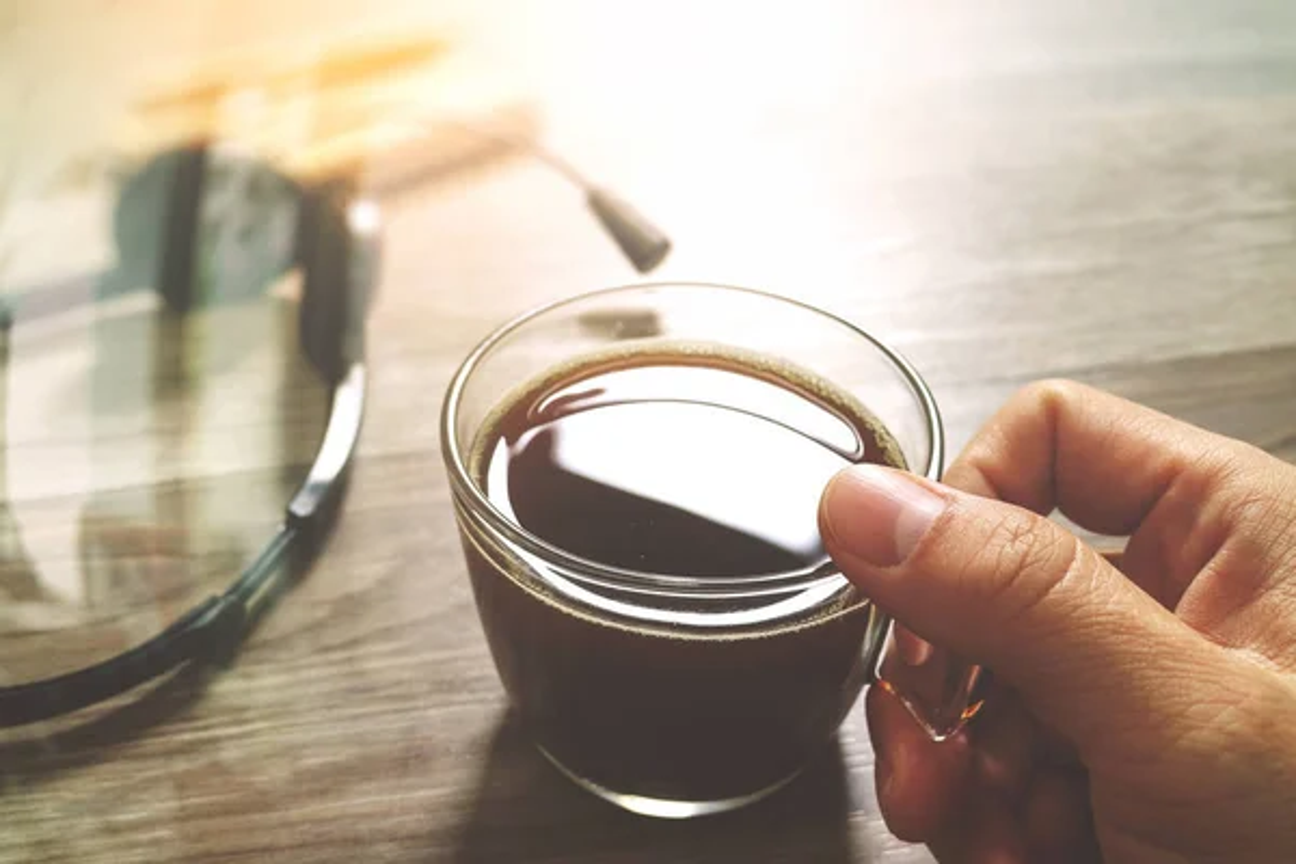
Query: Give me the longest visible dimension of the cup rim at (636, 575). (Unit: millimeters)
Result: 75 mm or so.
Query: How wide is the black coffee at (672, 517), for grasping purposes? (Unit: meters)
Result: Around 0.075 m across.
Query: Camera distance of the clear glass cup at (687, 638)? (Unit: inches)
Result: 11.6 in or so.
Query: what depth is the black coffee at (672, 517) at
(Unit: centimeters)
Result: Estimated at 32.4 cm.
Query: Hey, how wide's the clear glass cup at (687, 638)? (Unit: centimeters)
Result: 7.9 cm
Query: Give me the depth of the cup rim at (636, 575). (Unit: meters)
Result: Looks like 0.284 m.
